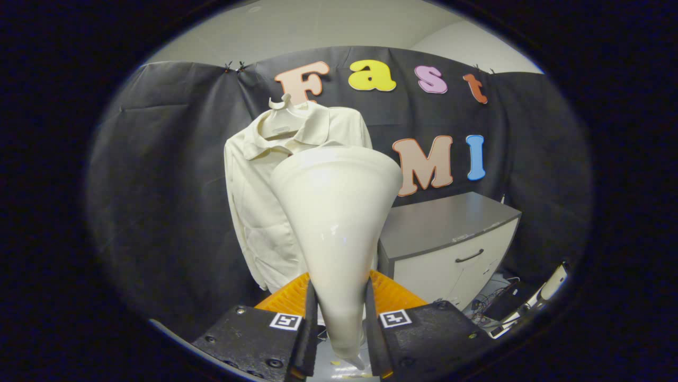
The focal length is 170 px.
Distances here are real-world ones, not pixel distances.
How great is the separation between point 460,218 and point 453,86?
33.91 inches

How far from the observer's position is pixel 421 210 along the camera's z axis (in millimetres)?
578

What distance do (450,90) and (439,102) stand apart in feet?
0.484

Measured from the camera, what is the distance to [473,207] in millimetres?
524

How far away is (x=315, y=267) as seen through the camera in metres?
0.105

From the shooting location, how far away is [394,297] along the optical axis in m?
0.086

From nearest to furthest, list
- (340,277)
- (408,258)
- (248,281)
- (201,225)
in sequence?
1. (340,277)
2. (408,258)
3. (201,225)
4. (248,281)

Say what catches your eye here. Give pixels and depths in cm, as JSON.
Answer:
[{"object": "hanging shirt", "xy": [254, 212], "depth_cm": 40.3}]

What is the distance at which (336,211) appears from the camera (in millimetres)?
109

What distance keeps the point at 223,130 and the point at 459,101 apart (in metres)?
1.212

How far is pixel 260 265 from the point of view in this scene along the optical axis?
452 mm

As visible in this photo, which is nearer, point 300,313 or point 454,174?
point 300,313

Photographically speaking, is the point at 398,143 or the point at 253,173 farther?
the point at 398,143

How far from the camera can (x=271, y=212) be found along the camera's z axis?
40.6cm

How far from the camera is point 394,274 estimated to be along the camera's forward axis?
14.96 inches

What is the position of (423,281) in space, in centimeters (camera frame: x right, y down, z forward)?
(23.4, 29.4, 40.0)

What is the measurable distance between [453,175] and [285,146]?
2.734 feet

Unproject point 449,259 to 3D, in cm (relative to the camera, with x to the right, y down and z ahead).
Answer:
(29.9, 21.0, 38.2)
